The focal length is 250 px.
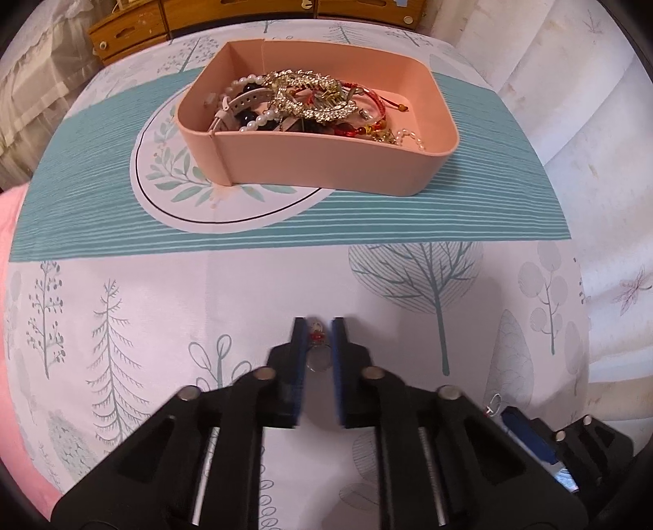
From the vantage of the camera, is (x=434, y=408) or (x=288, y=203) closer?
(x=434, y=408)

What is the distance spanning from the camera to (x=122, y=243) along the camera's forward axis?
0.449ft

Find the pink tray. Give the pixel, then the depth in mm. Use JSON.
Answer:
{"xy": [326, 164], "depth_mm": 134}

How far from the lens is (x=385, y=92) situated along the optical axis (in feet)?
0.644

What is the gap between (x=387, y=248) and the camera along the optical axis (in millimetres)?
149

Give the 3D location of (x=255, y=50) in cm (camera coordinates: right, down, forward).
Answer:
(-5.7, -18.1, 15.9)

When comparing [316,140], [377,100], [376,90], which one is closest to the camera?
[316,140]

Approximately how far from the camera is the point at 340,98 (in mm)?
152

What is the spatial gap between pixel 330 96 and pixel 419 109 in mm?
84

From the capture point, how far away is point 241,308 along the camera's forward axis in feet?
0.432

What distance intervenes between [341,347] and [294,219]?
0.084 m

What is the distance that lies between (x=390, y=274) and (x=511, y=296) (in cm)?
10.2

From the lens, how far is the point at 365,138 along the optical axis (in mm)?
159

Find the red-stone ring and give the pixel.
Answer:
[318, 353]

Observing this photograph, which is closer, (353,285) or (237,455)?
(237,455)

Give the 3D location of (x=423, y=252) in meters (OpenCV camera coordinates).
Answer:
(0.065, -0.003, 0.150)

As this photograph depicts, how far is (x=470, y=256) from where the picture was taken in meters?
0.152

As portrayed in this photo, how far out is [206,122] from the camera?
154mm

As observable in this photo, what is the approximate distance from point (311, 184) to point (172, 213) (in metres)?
0.095
